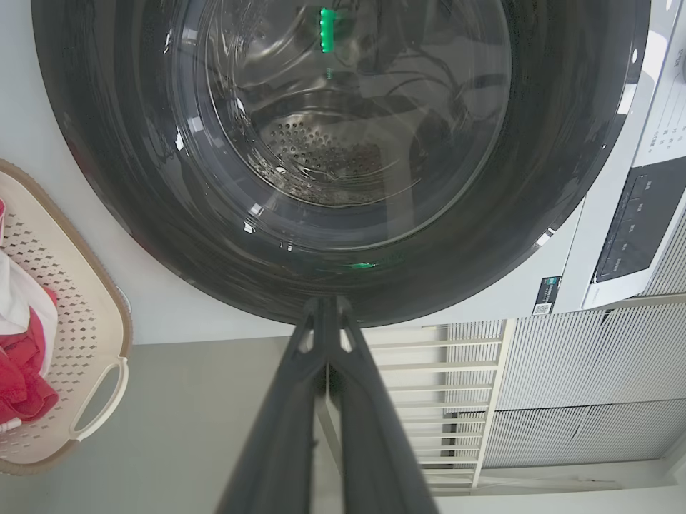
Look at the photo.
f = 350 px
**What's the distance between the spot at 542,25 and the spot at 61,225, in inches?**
21.1

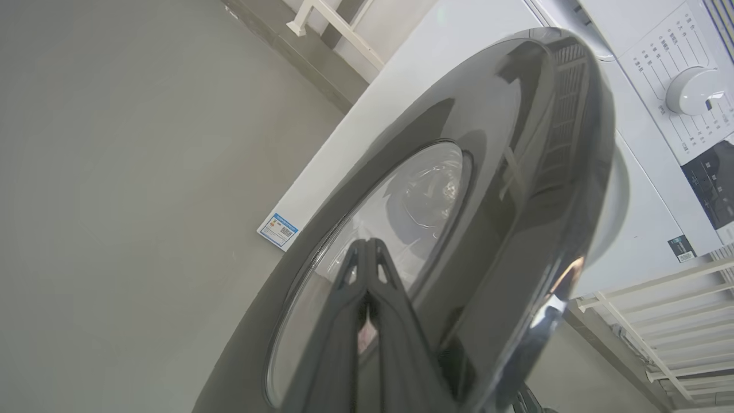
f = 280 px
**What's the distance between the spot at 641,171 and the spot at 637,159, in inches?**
1.0

